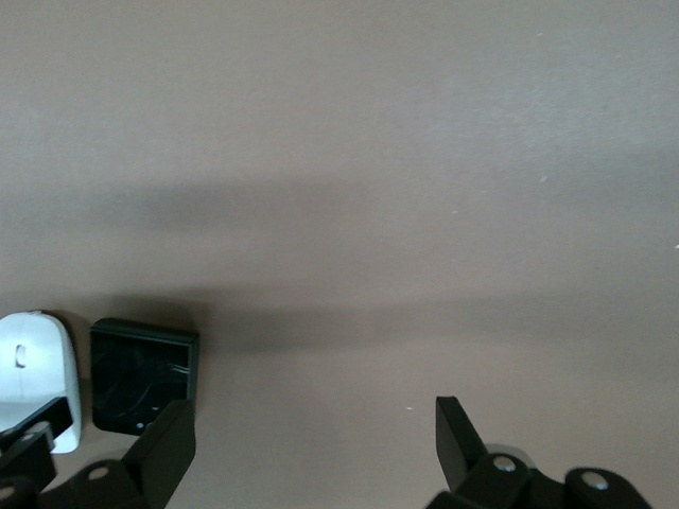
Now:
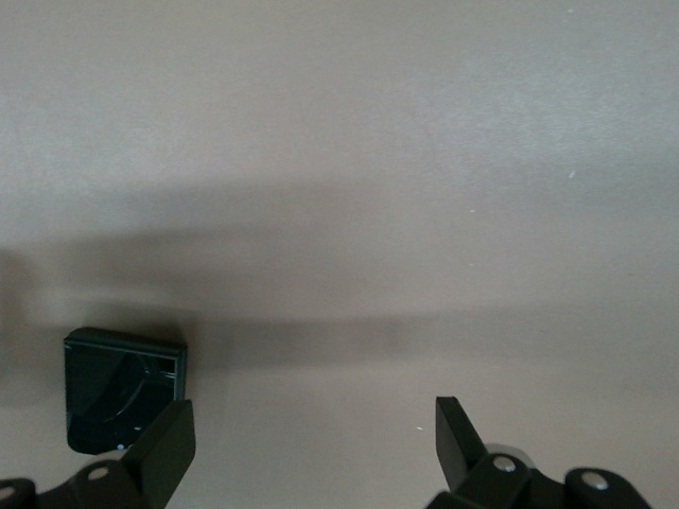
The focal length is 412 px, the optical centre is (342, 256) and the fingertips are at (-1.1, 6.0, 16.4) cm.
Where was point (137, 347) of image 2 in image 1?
[153, 335]
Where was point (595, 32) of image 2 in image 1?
[562, 53]
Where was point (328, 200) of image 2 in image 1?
[324, 202]
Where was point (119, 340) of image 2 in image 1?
[137, 329]
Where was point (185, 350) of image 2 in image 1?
[197, 338]
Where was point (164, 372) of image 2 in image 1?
[179, 359]
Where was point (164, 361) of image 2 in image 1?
[179, 347]
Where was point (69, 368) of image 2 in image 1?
[94, 354]
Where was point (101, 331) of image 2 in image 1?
[121, 321]
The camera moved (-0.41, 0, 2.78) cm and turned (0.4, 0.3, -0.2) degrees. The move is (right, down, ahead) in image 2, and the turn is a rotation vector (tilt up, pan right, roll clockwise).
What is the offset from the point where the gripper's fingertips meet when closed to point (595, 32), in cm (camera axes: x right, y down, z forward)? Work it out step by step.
Match in image 1: (562, 53)
Lens distortion: small
Without the rotation = (562, 53) rotated by (-0.4, -0.3, 0.2) degrees = (559, 58)
Shift in x = 559 - 595 = -36 px
Pixels from centre = 559 - 342 = 217 px
Depth = (focal length * move right - pixels from centre * move ahead) / shift = (412 * (-0.41) - 217 * 2.78) / (-36) = (-168.92 - 603.26) / (-36) = -772.18 / (-36) = 21.4 cm
Right of the camera: about 13.3 cm
Down from the camera: about -11.8 cm
Offset = (right, down, depth) - fingertips = (13.3, -11.8, 21.4) - (-1.1, 6.0, 16.4) = (14.4, -17.8, 5.0) cm
Between the fingers? no
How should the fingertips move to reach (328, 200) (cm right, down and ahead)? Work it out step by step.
Match in image 1: (324, 202)
Lens distortion: small
Without the rotation = (324, 202) rotated by (-0.4, -0.3, 0.2) degrees = (322, 205)
Shift in x = 322 - 328 = -6 px, too small to triangulate
Estimated depth: about 23.6 cm
Right of the camera = (x - centre x) * depth / focal length = (328 - 342) * 23.6 / 412 = -0.8 cm
Down from the camera = (y - centre y) * depth / focal length = (200 - 256) * 23.6 / 412 = -3.2 cm
Offset = (right, down, depth) - fingertips = (-0.8, -3.2, 23.6) - (-1.1, 6.0, 16.4) = (0.3, -9.2, 7.2) cm
Between the fingers? no
